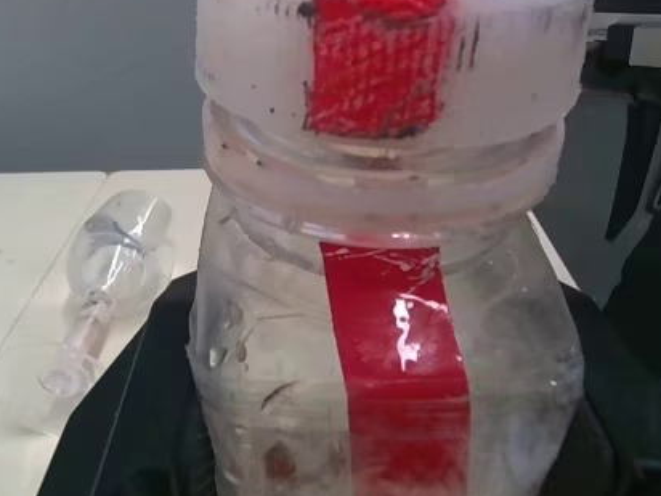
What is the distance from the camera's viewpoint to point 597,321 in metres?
0.073

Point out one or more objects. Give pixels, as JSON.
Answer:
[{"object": "wine glass", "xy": [100, 302]}]

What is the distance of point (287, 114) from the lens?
0.058 m

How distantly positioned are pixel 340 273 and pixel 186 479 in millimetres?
25

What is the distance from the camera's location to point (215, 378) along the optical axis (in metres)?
0.064

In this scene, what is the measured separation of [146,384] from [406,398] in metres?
0.027

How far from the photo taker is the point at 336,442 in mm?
62

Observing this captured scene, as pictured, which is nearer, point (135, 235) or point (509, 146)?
point (509, 146)

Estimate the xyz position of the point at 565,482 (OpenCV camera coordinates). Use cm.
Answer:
(2.4, 2.4, 6.7)

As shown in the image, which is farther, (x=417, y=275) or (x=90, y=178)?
(x=90, y=178)

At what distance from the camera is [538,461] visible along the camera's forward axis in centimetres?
6.7

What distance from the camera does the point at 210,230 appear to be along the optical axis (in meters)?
0.072

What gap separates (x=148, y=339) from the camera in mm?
71

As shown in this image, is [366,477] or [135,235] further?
[135,235]

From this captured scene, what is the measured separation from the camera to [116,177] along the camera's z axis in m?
0.601

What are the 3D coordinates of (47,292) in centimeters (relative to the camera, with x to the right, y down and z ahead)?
(-20.2, 3.2, 44.1)
